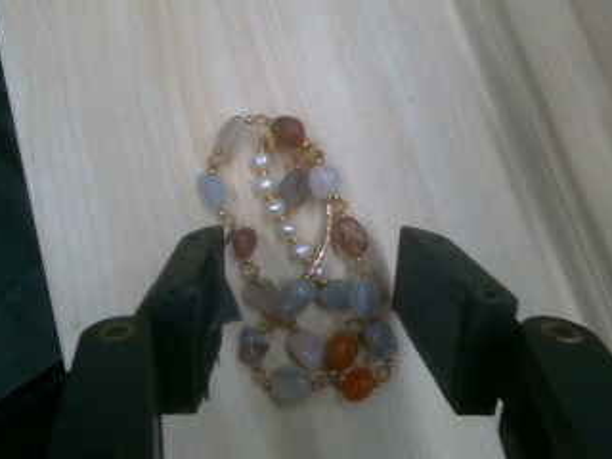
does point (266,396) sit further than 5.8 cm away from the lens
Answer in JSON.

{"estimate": true}

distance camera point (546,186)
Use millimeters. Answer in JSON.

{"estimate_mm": 125}

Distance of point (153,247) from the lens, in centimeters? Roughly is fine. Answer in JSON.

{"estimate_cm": 11}

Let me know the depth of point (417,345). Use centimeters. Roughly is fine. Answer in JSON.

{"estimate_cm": 9}

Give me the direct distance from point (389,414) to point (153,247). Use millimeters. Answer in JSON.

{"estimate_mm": 77}

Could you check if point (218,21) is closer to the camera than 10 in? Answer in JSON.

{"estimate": true}

